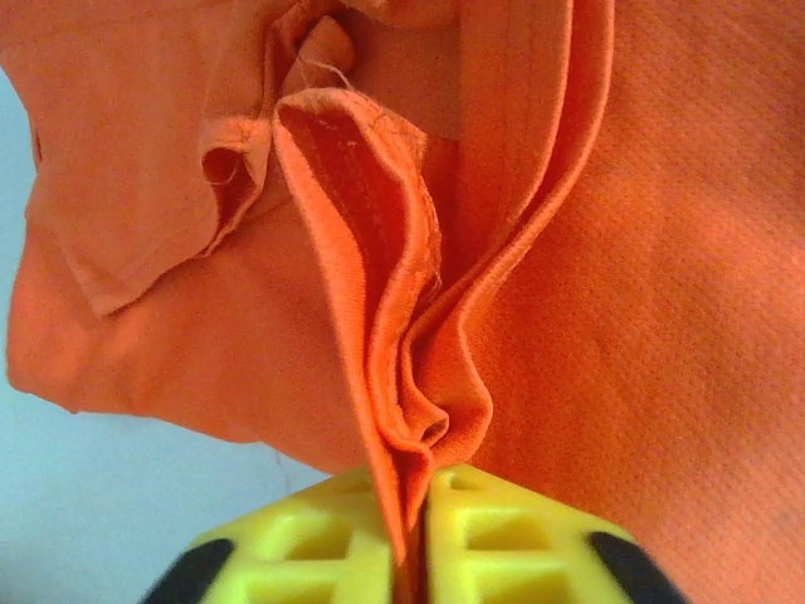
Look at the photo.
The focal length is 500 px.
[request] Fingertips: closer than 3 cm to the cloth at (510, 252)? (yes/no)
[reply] No.
